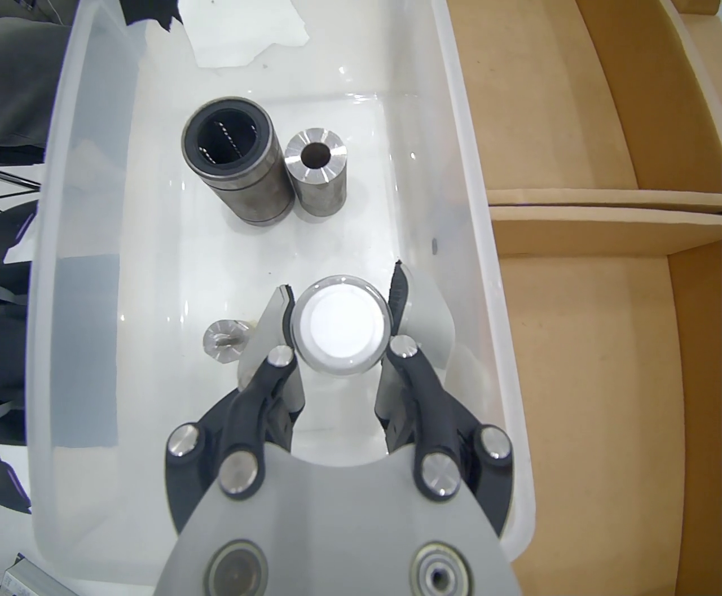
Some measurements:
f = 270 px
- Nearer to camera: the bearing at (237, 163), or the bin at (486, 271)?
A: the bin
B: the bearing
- A
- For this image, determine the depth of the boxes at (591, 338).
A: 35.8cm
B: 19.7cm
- B
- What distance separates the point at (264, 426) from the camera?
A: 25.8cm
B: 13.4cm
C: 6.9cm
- C
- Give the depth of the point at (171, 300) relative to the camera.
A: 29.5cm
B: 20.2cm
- B
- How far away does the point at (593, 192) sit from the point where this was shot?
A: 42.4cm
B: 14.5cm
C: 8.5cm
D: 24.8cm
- B
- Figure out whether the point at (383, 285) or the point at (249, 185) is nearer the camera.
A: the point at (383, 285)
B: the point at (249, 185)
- B
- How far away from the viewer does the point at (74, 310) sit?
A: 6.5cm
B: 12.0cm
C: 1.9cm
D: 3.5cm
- B
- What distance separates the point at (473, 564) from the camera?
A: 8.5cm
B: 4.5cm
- B
